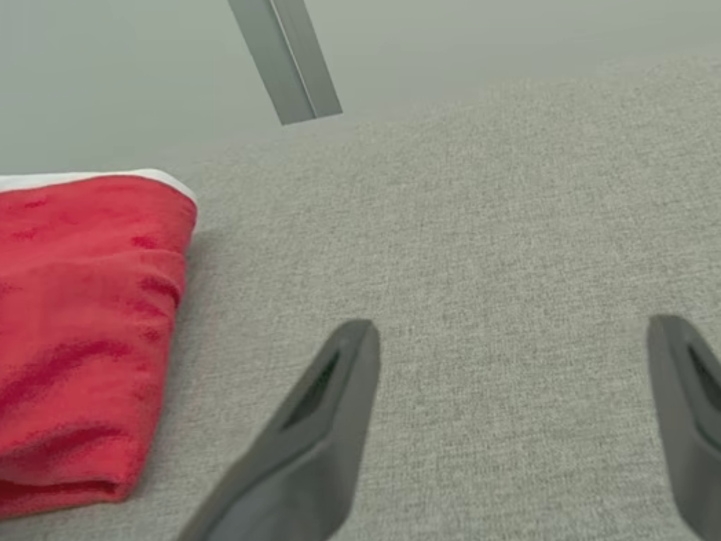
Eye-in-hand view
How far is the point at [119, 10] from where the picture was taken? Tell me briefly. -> 744 millimeters.
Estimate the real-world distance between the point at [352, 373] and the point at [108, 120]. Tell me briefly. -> 799 millimeters or so.
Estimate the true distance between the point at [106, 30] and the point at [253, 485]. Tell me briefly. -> About 772 millimeters, straight-line.
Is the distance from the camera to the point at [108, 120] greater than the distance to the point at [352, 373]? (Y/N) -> Y
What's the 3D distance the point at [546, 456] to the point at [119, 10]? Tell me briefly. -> roughly 708 millimeters
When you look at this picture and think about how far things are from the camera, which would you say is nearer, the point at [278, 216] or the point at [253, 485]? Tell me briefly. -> The point at [253, 485].
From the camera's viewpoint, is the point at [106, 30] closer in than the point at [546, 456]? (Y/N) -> N
